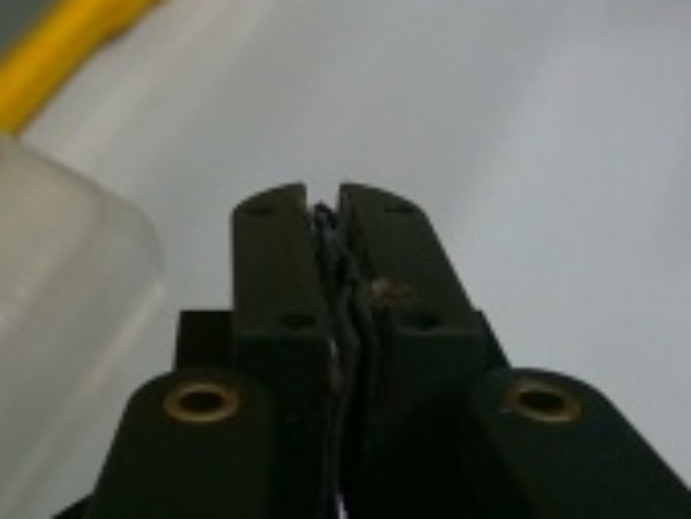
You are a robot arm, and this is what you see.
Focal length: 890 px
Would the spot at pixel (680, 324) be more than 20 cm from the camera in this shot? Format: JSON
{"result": true}
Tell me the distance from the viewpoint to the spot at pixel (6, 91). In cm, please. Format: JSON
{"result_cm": 25.0}
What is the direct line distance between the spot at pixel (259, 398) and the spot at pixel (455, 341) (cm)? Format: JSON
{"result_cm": 1.9}
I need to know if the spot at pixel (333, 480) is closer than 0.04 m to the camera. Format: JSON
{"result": false}
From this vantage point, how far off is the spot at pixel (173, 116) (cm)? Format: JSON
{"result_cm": 28.3}
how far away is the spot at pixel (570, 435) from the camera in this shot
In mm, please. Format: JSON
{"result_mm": 73}
